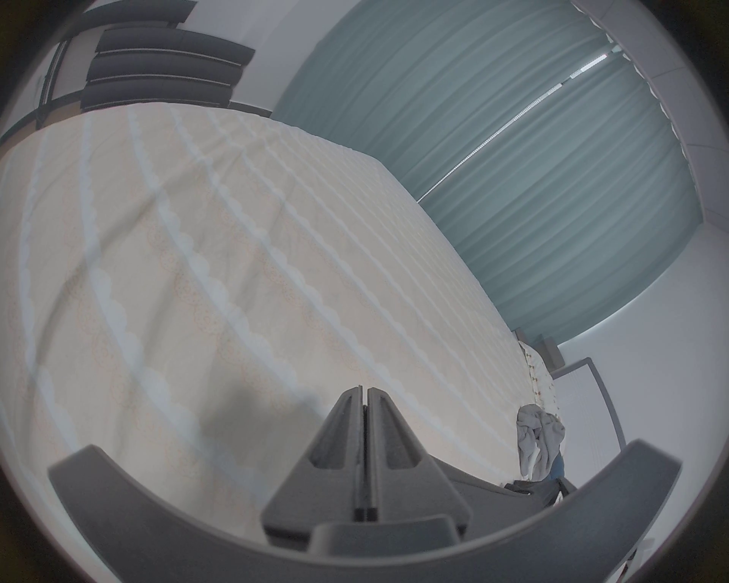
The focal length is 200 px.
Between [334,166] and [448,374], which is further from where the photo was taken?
[334,166]

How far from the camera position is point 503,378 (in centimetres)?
51.2

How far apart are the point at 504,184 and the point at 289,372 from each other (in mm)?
1542

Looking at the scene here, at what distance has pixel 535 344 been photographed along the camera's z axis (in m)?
1.431

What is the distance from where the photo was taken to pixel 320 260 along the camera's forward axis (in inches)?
9.43

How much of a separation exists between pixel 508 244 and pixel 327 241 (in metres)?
1.440

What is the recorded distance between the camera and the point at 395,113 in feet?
3.662

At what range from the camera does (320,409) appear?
0.148 meters

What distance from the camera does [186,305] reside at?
0.116 metres

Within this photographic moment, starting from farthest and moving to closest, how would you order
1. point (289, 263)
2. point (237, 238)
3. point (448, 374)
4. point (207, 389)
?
1. point (448, 374)
2. point (289, 263)
3. point (237, 238)
4. point (207, 389)

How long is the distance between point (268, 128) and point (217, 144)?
203mm

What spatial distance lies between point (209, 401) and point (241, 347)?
0.151 ft

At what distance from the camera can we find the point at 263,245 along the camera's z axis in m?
0.191

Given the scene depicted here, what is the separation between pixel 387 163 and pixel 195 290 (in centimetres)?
154.0

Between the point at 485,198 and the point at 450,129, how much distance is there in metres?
0.529

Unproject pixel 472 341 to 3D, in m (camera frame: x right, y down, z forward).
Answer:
(0.280, 0.128, 0.458)

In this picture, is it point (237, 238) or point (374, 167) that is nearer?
point (237, 238)

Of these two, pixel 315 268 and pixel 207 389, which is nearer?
pixel 207 389

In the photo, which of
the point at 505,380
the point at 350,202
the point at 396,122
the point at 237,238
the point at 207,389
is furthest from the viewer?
the point at 396,122

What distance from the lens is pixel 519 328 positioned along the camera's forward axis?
141.7 centimetres

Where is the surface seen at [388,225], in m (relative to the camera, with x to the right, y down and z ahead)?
(0.063, -0.162, 0.467)

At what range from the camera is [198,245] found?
0.462 feet

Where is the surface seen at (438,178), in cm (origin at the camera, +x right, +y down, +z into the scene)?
(52.3, -78.5, 120.1)
